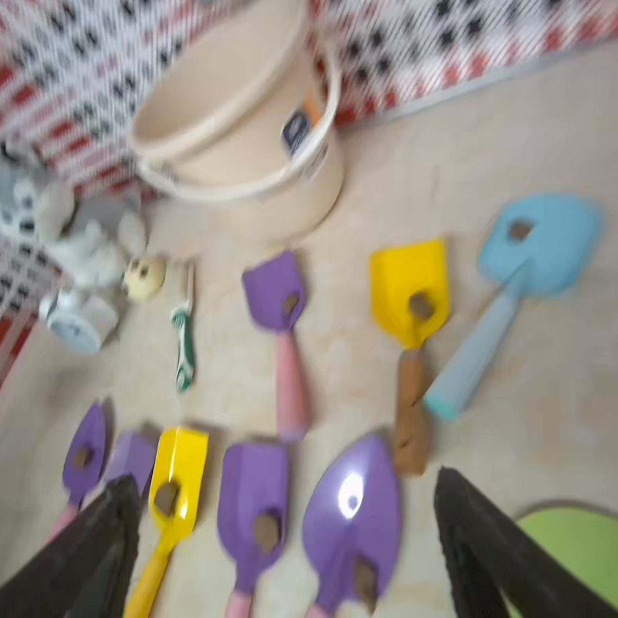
(1) Against the green-and-white handle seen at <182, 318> as a reference, what is the depth of the purple hand trowel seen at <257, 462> relative to the camera? Answer farther or closer.
Solution: closer
(2) camera-relative depth of the bucket seen at <233, 140> versus the green-and-white handle: closer or farther?
Solution: closer
(3) Which lateral direction increases the gripper's distance from the bucket seen at <233, 140>?
Solution: right
(4) On the screen, to get to the bucket seen at <233, 140>, which vertical direction does the green-and-white handle need to take?
Solution: up
(5) Answer left or right: which side of the green-and-white handle is the hand on in the photo?
Solution: right
(6) Determine whether the green-and-white handle is down or up from the purple hand trowel in the image.
Solution: up
